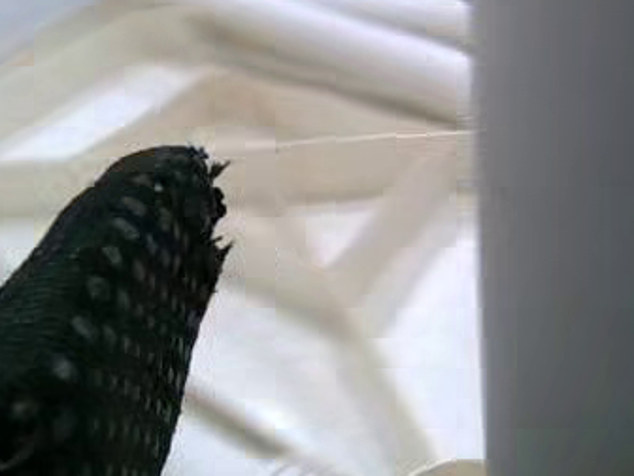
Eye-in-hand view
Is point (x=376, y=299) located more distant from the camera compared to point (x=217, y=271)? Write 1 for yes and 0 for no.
1
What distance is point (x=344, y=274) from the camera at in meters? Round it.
roughly 0.29 m
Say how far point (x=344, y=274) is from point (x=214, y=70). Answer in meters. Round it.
roughly 0.19 m
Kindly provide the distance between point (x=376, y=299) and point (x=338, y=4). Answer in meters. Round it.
roughly 0.21 m
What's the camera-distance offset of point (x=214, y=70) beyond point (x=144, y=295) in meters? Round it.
roughly 0.36 m
